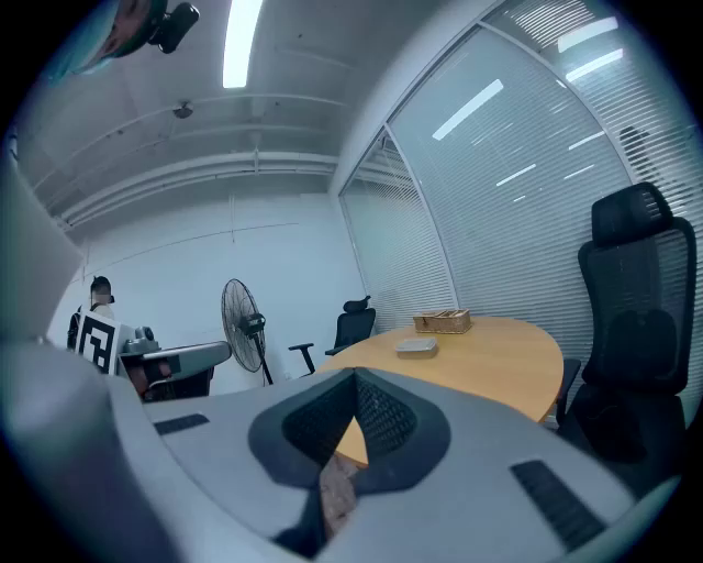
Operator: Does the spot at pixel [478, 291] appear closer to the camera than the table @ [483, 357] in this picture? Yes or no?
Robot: No
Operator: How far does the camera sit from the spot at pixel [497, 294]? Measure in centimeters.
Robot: About 76.8 centimeters.
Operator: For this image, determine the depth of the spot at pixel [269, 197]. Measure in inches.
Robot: The spot at pixel [269, 197] sits about 79.4 inches away.
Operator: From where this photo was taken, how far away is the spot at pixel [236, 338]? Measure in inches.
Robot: That's 49.4 inches.
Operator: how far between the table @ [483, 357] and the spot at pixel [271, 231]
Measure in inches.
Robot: roughly 90.7 inches
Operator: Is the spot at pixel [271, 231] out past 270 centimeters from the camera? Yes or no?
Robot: No
